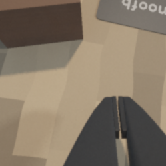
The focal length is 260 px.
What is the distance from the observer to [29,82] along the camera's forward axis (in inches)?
6.21

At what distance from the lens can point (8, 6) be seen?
118 millimetres

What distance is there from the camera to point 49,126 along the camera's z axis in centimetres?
15.2

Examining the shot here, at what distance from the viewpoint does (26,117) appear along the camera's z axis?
0.504 ft

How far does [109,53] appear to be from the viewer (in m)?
0.160

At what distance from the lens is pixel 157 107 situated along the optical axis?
15.2 centimetres

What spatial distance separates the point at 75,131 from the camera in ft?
0.495

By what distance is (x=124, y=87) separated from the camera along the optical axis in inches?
6.12
